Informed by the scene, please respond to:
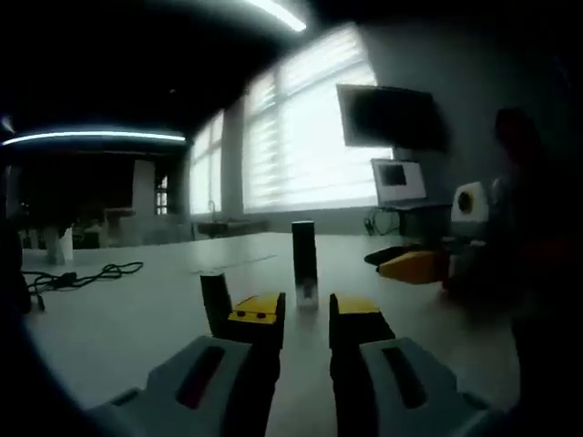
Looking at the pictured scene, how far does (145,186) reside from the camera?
3.474 metres

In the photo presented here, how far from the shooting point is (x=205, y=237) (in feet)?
7.182

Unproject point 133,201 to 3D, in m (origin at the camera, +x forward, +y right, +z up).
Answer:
(3.215, -3.730, 0.197)

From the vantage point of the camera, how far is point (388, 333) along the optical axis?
6.7 centimetres

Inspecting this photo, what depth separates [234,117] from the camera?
2.433m

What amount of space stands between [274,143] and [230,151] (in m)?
0.939

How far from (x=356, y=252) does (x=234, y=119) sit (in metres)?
2.579

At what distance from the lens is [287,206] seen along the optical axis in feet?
5.859

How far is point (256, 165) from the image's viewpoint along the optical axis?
6.856 ft

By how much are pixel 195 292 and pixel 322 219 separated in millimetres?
1288

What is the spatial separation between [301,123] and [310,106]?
0.182 metres

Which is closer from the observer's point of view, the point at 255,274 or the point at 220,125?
the point at 255,274

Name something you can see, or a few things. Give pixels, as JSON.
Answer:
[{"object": "white table", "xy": [137, 319]}]

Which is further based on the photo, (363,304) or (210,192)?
(210,192)

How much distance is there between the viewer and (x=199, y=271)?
0.421 meters

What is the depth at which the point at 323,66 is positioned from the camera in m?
1.435

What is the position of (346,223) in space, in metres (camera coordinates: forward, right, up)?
(1.371, 0.357, -0.095)

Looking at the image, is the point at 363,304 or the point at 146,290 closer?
the point at 363,304
